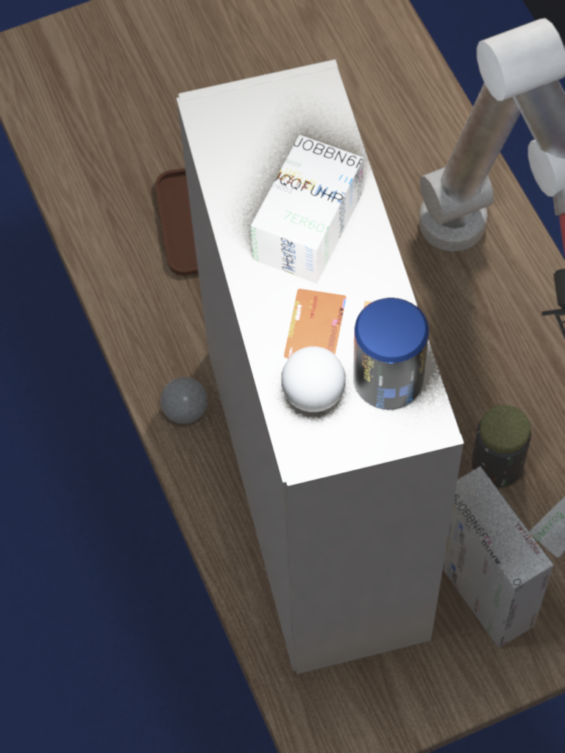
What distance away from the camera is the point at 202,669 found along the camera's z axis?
327.9 cm

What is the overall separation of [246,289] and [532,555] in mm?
539

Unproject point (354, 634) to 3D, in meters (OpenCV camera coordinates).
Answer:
(0.091, 0.329, 2.231)

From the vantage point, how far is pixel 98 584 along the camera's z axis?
3.361 meters

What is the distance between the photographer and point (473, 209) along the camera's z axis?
2.539 metres

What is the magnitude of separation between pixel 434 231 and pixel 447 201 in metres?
0.084

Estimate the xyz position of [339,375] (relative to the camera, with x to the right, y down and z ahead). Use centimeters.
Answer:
(5.7, -0.1, 176.4)

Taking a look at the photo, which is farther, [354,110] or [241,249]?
[354,110]

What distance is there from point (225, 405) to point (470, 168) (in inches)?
18.46

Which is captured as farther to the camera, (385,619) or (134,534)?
(134,534)

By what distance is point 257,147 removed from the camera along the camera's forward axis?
6.424 ft

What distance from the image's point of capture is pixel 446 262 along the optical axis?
8.539 feet

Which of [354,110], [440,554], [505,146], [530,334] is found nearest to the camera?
[440,554]

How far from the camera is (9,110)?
9.015ft

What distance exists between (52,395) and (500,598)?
1.556 meters

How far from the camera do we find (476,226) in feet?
8.497

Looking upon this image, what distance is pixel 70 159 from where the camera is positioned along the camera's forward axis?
106.39 inches
